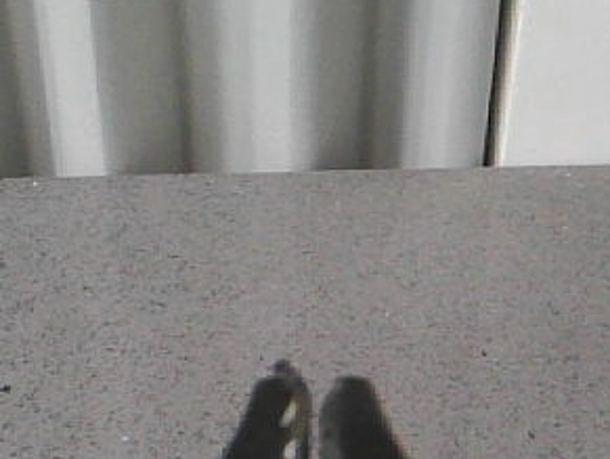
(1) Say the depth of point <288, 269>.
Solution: ~24.7 inches
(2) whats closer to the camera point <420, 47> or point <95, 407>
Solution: Point <95, 407>
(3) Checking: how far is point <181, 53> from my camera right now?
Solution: ~27.8 inches
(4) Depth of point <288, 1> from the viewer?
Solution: ~26.1 inches
